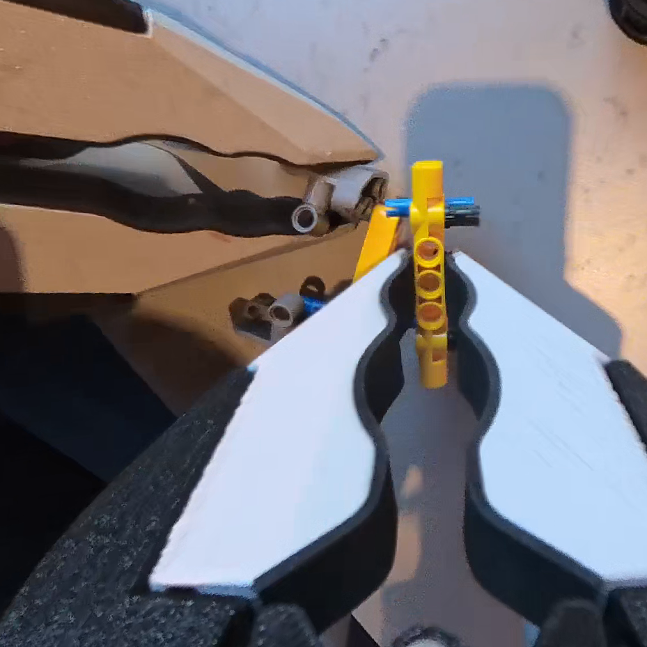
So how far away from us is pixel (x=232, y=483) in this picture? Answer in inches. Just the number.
3

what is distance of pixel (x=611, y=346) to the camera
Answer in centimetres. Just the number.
15

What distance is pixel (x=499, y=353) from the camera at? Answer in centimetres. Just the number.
9

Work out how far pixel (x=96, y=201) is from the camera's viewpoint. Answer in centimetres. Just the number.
15

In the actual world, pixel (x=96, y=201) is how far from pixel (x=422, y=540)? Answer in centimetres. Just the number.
14

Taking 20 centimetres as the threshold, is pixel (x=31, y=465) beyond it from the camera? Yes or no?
Yes.

